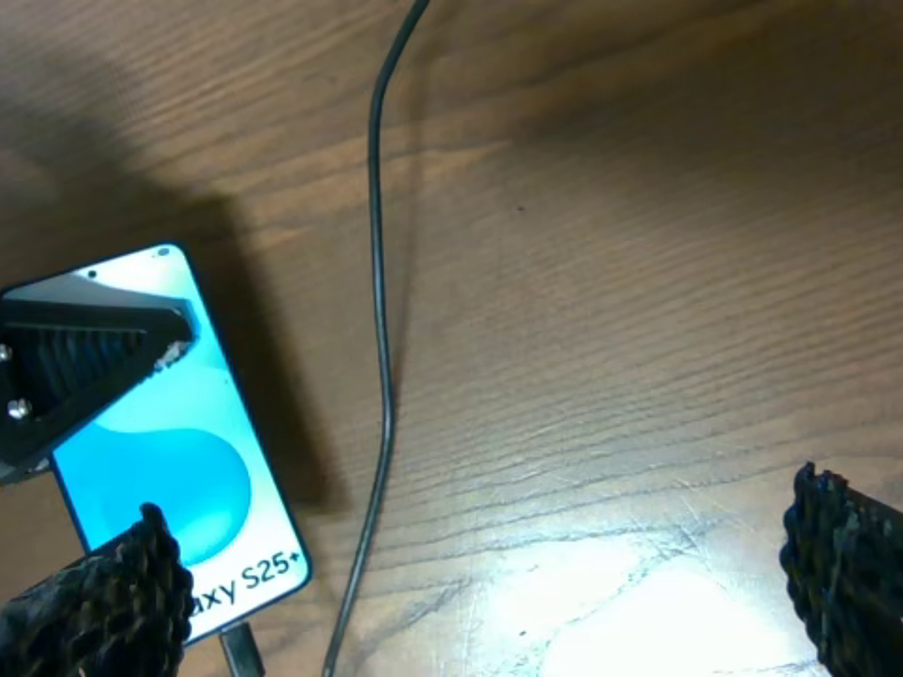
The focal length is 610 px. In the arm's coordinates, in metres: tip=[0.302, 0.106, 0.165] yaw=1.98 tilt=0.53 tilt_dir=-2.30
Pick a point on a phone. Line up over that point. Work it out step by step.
Phone: pixel (166, 452)
Where the gripper would land: (562, 434)
Gap right in the image ≈ -0.153 m
Gap up in the image ≈ -0.007 m
Image right, in the arm's axes = (cos(yaw), sin(yaw)) = (cos(1.98), sin(1.98)) = (-0.398, 0.917)
Image up, in the arm's axes = (-sin(yaw), cos(yaw)) = (-0.917, -0.398)
Move = gap right × image right + gap up × image up = -0.153 × (-0.398, 0.917) + (-0.007) × (-0.917, -0.398) = (0.067, -0.138) m
Goal = tip + move = (0.302, 0.106) + (0.067, -0.138) = (0.369, -0.032) m
Distance to move = √(0.067² + (-0.138)²) = 0.153 m
Lined up before moving (within 0.02 m)? 0.153 ≥ 0.02, so no
